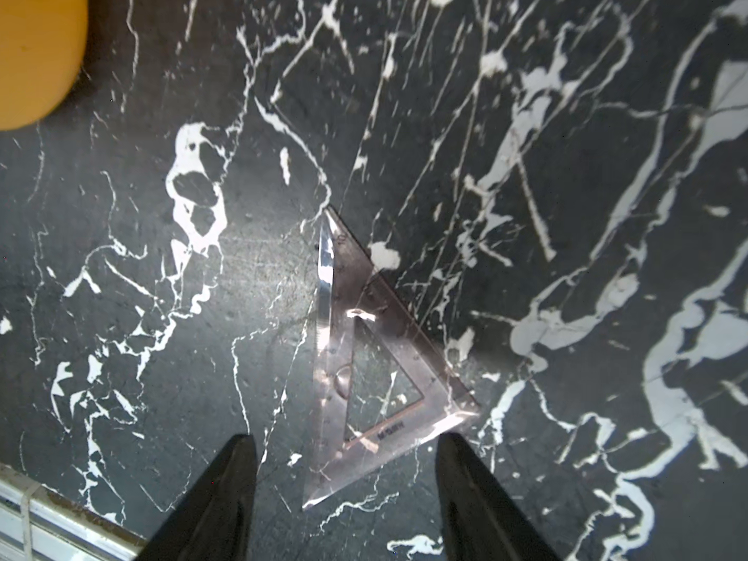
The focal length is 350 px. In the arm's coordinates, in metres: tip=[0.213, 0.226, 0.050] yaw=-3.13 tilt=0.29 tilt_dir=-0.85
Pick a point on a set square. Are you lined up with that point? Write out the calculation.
Set square: at (331, 323)
Where the gripper would land: (370, 368)
Offset right in the image ~ -0.015 m
Offset up in the image ~ 0.016 m
Image right, in the arm's axes = (cos(yaw), sin(yaw)) = (cos(-3.13), sin(-3.13)) = (-1.000, -0.012)
Image up, in the arm's axes = (-sin(yaw), cos(yaw)) = (0.012, -1.000)
Move = offset right * image right + offset up * image up = -0.015 * (-1.000, -0.012) + 0.016 * (0.012, -1.000) = (0.015, -0.016) m
New position = tip + move = (0.213, 0.226) + (0.015, -0.016) = (0.228, 0.210) m
Distance to move = sqrt(0.015**2 + (-0.016)**2) = 0.022 m
Lined up (within 0.02 m)? 0.022 >= 0.02, so no
